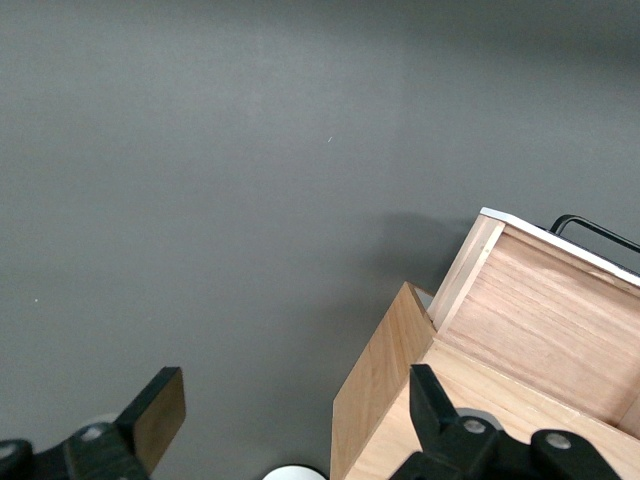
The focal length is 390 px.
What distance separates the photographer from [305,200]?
61.0cm

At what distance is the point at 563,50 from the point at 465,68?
0.136 meters

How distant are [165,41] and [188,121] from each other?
0.116 meters

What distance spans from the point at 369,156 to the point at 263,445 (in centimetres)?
56.0

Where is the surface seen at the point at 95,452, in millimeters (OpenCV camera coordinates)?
(-58, 53, 97)

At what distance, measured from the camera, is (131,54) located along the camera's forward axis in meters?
0.573

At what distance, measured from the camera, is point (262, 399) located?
2.296 feet

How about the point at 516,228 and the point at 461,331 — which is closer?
the point at 516,228

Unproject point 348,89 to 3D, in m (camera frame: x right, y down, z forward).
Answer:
(0.037, -0.227, 0.568)

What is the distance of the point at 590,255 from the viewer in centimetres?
41.9

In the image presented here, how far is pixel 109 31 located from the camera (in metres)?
0.568

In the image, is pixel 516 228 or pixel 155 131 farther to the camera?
pixel 155 131

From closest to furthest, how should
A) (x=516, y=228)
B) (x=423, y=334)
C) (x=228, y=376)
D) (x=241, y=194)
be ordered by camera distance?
1. (x=516, y=228)
2. (x=423, y=334)
3. (x=241, y=194)
4. (x=228, y=376)

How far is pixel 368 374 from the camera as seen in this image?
0.576 meters

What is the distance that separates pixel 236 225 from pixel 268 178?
93mm

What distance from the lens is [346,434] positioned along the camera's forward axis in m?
0.543

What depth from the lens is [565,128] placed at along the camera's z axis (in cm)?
56.4
